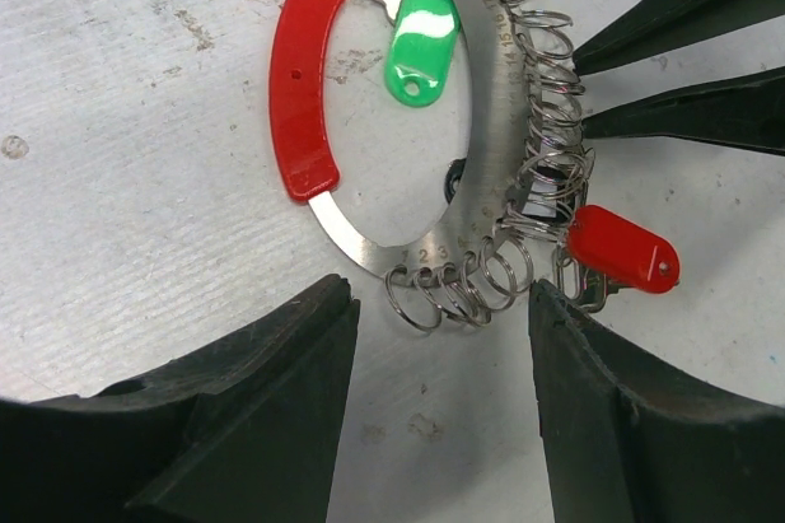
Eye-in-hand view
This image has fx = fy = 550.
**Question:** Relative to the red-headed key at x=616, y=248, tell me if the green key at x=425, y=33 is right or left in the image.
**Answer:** left

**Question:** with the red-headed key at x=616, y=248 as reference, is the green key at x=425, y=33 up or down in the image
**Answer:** up

